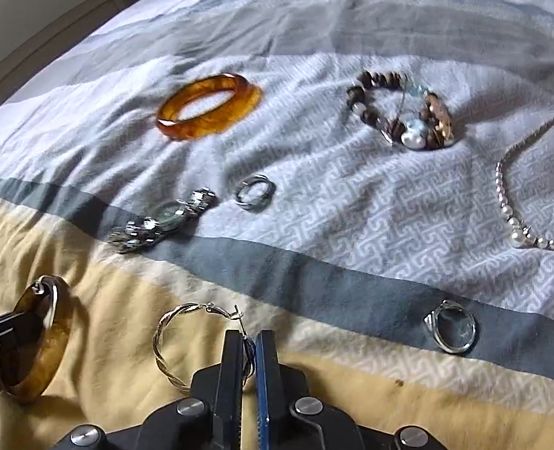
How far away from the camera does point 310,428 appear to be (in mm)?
69

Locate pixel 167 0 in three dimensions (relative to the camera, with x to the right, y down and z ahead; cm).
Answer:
(-24.7, -54.6, 65.2)

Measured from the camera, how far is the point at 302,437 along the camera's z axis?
0.222ft

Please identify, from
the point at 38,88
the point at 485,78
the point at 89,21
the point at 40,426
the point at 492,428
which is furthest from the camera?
the point at 89,21

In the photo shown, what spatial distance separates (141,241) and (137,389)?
8.4 cm

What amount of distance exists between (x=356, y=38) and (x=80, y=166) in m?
0.247

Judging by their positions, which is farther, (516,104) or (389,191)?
(516,104)

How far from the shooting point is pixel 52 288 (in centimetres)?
15.0

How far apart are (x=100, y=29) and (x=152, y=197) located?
0.762 m

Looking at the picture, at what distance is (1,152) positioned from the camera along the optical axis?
1.110 ft

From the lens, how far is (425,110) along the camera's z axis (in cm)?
17.6

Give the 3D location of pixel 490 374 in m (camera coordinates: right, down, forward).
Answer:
(0.077, 0.050, 0.093)

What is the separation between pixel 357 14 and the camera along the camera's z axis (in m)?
0.291

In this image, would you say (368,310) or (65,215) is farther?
(65,215)

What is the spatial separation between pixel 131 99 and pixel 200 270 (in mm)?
203

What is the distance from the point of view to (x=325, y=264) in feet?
0.445

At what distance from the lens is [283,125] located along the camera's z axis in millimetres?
197
